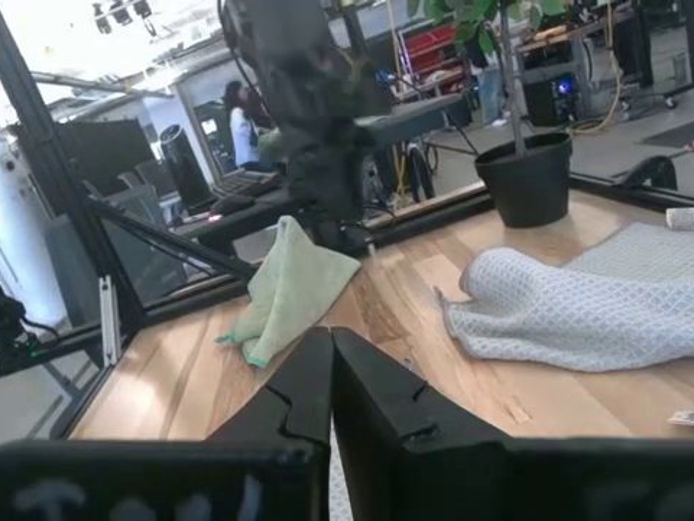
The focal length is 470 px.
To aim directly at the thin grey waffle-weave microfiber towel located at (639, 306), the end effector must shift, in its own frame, down.
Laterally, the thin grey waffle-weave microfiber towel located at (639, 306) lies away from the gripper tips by 0.250 m right.
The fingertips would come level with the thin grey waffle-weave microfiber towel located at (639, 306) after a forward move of 0.215 m.
